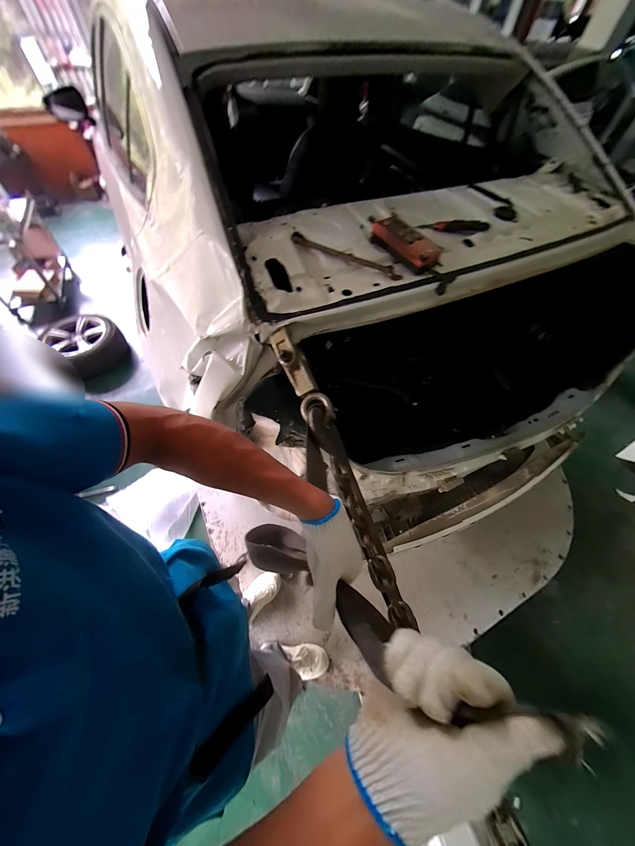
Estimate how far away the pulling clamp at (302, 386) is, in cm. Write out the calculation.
Endpoints: (280, 329), (326, 421)
Real size ≈ 19.8 cm
Size in the image = √((326 - 280)² + (421 - 329)²) = 103 px
Focal length ≈ 270 px
Distance = focal length · real size / size in the image = 270 · 19.8 / 103 = 51.9 cm
